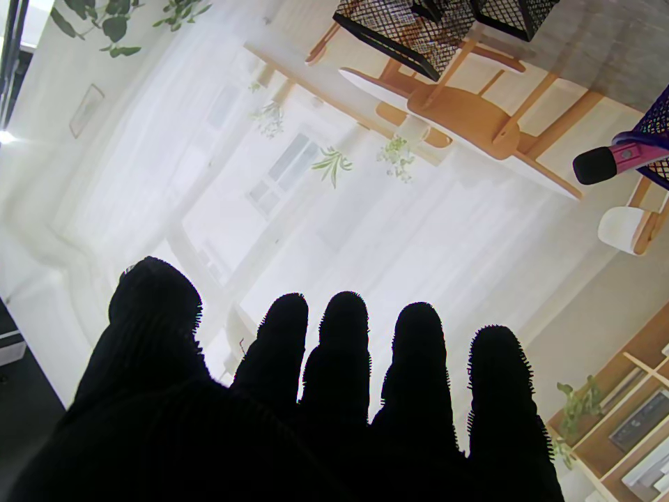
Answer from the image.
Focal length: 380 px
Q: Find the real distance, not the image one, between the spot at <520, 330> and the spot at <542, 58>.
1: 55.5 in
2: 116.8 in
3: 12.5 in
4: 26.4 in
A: 3
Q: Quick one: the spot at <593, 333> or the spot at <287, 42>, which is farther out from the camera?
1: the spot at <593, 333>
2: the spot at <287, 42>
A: 2
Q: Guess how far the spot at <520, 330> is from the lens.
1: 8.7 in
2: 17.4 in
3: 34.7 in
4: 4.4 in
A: 2
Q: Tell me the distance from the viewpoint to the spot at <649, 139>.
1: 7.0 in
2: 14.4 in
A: 1
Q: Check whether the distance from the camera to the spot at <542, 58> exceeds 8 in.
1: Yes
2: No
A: 1
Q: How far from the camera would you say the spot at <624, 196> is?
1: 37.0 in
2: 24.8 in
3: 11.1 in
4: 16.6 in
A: 4
